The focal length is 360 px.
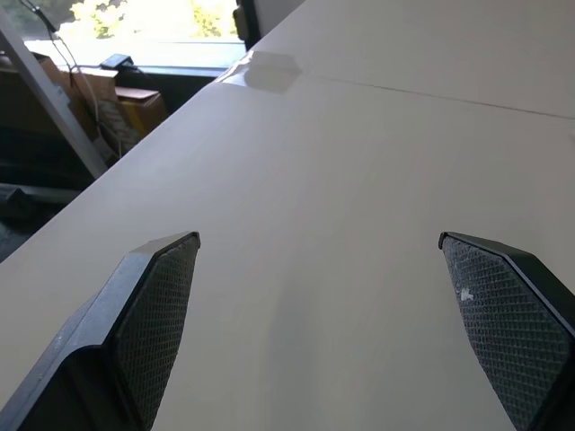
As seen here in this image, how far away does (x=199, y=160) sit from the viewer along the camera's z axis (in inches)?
9.57

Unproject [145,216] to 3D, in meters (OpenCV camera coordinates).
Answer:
(-0.083, 0.000, 0.210)

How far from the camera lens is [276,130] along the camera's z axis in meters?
0.257

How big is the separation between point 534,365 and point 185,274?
0.254 ft

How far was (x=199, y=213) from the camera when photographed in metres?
0.207

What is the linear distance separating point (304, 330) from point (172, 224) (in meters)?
0.101

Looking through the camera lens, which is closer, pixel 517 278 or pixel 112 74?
pixel 517 278

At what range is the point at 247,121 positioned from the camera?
0.270 metres

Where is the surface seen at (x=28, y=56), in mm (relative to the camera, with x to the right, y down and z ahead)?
(-636, -396, 866)

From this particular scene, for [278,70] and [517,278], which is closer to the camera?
[517,278]

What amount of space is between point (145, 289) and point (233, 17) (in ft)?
3.343

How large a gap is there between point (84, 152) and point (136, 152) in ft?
3.120

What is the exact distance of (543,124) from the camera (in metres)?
0.221

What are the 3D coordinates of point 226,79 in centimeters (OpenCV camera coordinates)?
(-5.5, -12.6, 32.4)

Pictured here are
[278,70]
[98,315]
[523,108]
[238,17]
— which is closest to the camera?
[98,315]

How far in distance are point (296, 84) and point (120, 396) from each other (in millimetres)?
280

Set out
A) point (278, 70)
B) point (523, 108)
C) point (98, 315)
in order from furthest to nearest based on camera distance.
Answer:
point (278, 70) → point (523, 108) → point (98, 315)

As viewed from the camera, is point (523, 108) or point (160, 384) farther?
point (523, 108)

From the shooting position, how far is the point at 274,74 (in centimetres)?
31.7

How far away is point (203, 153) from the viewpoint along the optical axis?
0.248m

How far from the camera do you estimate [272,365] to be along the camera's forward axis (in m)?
0.134

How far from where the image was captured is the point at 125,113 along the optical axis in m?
1.046

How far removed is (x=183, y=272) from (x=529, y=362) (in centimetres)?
7.7
